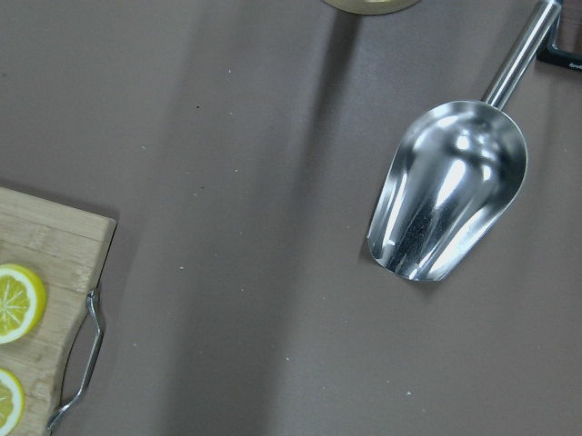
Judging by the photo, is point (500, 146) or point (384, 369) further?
point (384, 369)

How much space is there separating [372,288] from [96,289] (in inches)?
9.29

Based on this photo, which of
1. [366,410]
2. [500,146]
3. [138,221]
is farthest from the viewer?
[138,221]

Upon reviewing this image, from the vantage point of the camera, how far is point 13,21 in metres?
0.39

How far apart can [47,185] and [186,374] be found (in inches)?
8.16

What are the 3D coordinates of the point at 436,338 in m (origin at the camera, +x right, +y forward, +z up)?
(0.120, 0.351, -0.102)

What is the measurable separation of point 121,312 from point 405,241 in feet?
0.81

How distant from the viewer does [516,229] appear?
358 millimetres

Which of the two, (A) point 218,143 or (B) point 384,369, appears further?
(A) point 218,143

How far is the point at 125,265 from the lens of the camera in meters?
0.36

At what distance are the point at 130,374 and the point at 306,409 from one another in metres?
0.15

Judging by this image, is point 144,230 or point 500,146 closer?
point 500,146

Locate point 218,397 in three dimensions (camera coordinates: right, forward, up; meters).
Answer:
(-0.061, 0.351, -0.151)

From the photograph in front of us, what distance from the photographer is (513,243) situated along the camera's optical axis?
1.172ft

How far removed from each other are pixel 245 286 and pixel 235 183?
0.09m

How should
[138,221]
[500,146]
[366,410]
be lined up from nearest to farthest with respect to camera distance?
1. [500,146]
2. [366,410]
3. [138,221]

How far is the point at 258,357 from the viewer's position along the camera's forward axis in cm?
35.3

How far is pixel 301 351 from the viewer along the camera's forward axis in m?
0.35

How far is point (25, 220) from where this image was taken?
1.162 ft

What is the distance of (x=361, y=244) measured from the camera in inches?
14.22

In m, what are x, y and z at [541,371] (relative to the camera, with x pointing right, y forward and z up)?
(0.205, 0.345, -0.127)

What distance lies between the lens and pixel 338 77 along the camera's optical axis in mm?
378

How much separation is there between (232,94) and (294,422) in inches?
11.34
